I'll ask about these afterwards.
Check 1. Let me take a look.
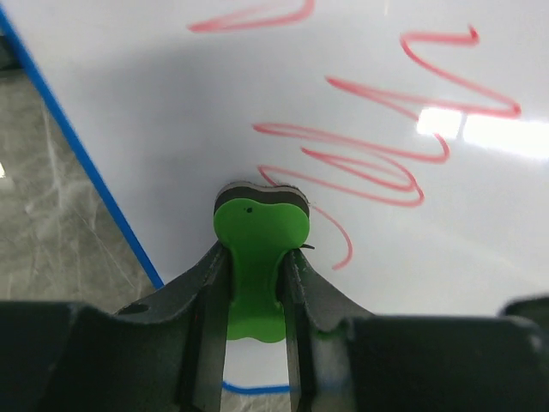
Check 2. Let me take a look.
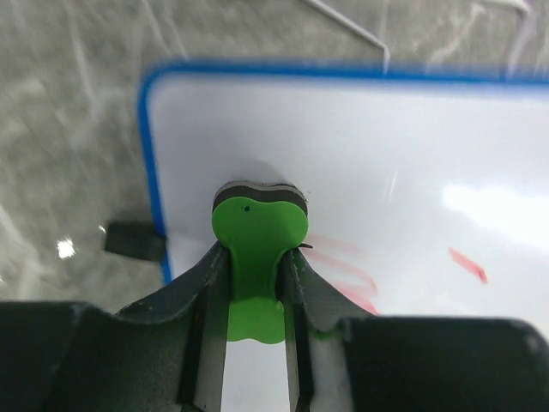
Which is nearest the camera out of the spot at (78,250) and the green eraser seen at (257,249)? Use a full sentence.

Depth-wise, of the spot at (78,250) and the green eraser seen at (257,249), the nearer is the green eraser seen at (257,249).

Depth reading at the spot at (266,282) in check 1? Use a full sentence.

Measured from the camera, the spot at (266,282) in check 1 is 135 mm away.

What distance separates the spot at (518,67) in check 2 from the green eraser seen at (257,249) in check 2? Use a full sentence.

distance from the spot at (518,67) in check 2 to the green eraser seen at (257,249) in check 2 is roughly 410 mm

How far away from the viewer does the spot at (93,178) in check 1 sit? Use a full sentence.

The spot at (93,178) in check 1 appears at a camera distance of 167 mm.

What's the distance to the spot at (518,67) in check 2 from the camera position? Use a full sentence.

The spot at (518,67) in check 2 lies at roughly 373 mm from the camera.

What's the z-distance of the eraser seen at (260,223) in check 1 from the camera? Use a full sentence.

Seen from the camera, the eraser seen at (260,223) in check 1 lies at a depth of 124 mm.

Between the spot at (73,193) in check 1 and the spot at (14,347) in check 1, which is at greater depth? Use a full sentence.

Of the pair the spot at (73,193) in check 1 and the spot at (14,347) in check 1, the one farther out is the spot at (73,193) in check 1.

